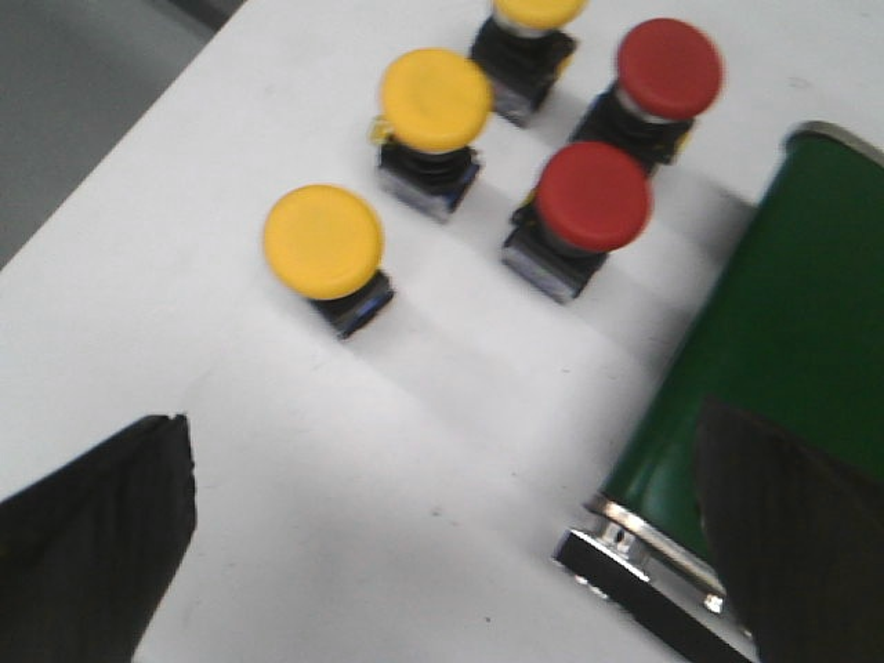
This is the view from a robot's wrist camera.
> If the arm is centered on the red button at x=670, y=69 and needs to be centered on the yellow button at x=323, y=234, does it move right or left in the camera view?
Options: right | left
left
> If paint floods the photo upward from the bottom, does the red button at x=670, y=69 stay clear of it longer than the yellow button at x=323, y=234?
Options: yes | no
yes
